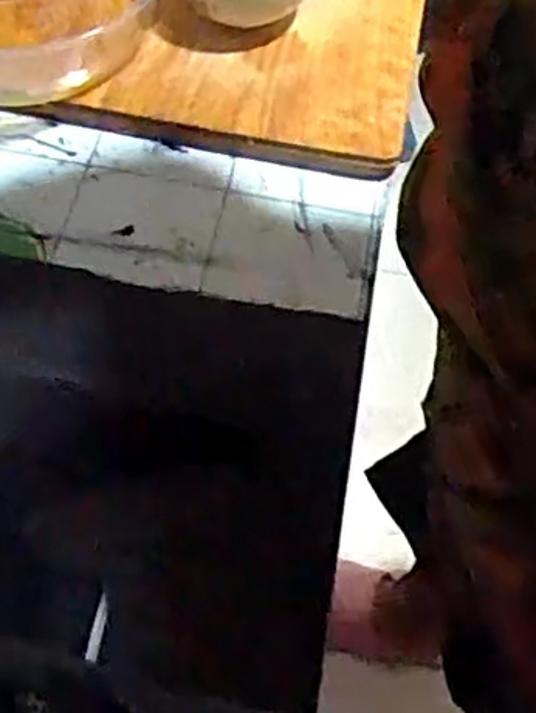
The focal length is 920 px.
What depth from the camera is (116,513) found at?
1.764 feet

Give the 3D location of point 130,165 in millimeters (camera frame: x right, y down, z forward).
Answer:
(-99, -138, 646)

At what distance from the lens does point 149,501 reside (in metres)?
0.544

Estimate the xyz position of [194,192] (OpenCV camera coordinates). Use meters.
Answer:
(-0.052, -0.115, 0.637)

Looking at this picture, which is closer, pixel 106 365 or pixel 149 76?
pixel 106 365

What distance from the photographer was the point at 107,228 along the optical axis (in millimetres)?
612

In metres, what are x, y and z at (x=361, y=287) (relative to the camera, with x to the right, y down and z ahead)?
(0.060, -0.046, 0.609)

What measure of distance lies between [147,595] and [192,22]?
1.299ft

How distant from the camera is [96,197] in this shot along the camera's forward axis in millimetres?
630

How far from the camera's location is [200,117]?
2.096ft

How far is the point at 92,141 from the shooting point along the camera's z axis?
2.117ft

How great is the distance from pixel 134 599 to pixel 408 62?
1.351 ft

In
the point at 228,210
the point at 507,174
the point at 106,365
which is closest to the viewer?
the point at 507,174

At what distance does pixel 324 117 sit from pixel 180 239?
138mm

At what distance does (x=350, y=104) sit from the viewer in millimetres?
651

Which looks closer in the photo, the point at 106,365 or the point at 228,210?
the point at 106,365

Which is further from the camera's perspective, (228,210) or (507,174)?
(228,210)

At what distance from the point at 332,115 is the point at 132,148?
0.145m

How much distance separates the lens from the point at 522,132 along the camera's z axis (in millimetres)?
254

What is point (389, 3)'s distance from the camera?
721mm

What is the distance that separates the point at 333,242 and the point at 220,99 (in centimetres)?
13.3

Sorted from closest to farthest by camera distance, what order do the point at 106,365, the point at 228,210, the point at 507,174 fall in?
1. the point at 507,174
2. the point at 106,365
3. the point at 228,210

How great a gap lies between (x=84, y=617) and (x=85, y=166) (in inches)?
11.92
